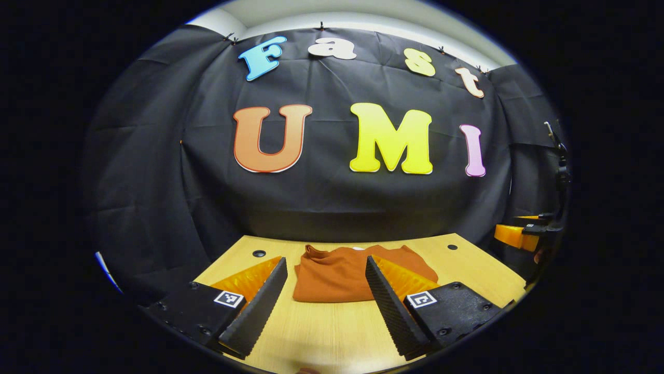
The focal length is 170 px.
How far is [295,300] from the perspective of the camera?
0.334 meters

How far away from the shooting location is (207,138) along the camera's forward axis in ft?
1.513

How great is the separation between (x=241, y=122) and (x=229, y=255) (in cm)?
56.8

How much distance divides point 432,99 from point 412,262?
2.295 ft

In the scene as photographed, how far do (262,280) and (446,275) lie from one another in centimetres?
59.6

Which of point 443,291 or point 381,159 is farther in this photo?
point 381,159

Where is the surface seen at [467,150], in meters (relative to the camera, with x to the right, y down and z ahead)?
(0.612, -0.207, 0.540)

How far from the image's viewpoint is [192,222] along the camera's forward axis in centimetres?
48.6

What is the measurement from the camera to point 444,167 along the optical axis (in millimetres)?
552

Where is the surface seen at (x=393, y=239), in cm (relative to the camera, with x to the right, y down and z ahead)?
(26.4, 23.3, 63.6)

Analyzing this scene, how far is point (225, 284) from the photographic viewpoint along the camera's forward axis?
0.077 m

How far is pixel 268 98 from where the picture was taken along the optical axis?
0.481 meters

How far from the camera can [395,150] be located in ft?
1.778

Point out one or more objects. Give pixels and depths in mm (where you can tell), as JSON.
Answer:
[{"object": "folded rust-orange garment", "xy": [337, 272], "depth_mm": 433}, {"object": "wooden table", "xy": [332, 327]}]

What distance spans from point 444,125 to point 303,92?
22.46 inches

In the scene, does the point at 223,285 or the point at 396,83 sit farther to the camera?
the point at 396,83

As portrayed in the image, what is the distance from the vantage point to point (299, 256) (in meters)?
0.545
